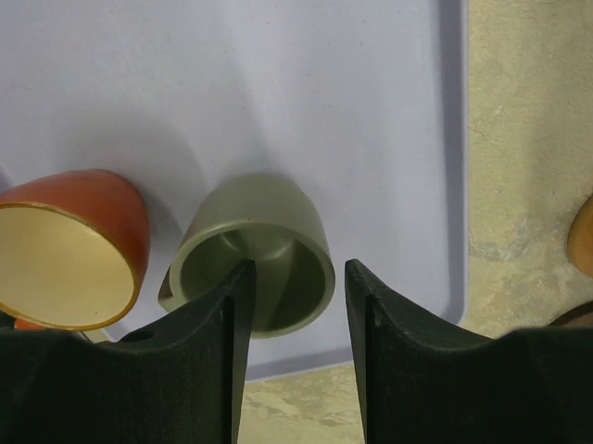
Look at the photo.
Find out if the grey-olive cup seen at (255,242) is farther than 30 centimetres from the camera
No.

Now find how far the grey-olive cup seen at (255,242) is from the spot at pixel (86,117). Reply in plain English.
Roughly 9.7 centimetres.

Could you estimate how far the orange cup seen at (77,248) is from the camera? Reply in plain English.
The camera is 15.8 centimetres from the orange cup seen at (77,248).

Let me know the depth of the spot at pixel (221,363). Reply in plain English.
Roughly 8.5 centimetres.

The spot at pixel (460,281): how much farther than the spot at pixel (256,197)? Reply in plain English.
About 7.2 centimetres further away.

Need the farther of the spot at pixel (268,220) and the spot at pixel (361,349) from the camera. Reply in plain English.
I'd go with the spot at pixel (268,220).

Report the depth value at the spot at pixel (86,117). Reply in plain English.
The spot at pixel (86,117) sits about 15.9 centimetres away.

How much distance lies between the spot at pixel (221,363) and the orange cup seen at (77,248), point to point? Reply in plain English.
It comes to 11.1 centimetres.

